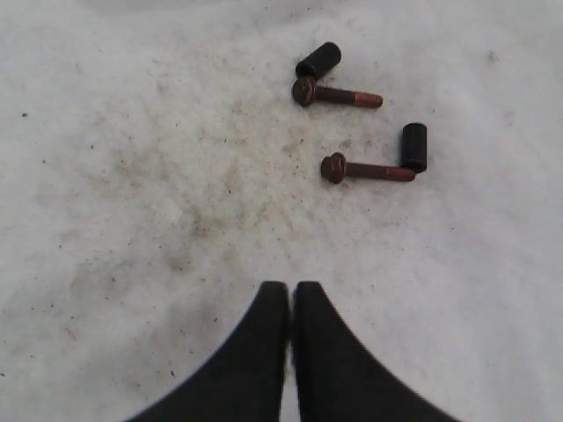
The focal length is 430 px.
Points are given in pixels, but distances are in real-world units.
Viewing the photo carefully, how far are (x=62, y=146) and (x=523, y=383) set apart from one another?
312 millimetres

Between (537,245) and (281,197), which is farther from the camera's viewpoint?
(537,245)

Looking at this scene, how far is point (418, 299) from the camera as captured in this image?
276 mm

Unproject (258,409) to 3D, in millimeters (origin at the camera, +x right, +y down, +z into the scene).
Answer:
(-3, 31, 63)

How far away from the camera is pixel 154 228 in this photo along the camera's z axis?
0.229 metres

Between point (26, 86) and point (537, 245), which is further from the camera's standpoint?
point (537, 245)

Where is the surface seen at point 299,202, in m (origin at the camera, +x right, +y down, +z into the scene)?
(0.011, 0.007, 0.271)

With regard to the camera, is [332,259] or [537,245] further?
[537,245]

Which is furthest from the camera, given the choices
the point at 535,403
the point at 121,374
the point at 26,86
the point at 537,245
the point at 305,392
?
the point at 537,245

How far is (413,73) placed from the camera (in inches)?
14.29

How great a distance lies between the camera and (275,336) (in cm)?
8.7

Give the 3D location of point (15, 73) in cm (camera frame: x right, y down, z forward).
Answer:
(-14.1, -6.3, 23.2)

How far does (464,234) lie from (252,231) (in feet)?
0.530

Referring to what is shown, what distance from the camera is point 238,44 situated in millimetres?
301

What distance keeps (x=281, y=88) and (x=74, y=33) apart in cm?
13.1

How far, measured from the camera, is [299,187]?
0.902ft

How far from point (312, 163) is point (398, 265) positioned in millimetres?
87

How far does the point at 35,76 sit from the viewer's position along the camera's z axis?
236 millimetres

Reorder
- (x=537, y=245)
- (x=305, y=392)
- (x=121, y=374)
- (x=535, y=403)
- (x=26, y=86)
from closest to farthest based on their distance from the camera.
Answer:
(x=305, y=392) → (x=121, y=374) → (x=26, y=86) → (x=535, y=403) → (x=537, y=245)

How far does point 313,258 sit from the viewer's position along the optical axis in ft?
0.849

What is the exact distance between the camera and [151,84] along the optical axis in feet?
0.860

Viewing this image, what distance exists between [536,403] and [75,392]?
272 mm

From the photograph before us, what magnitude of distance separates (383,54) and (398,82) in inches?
1.09
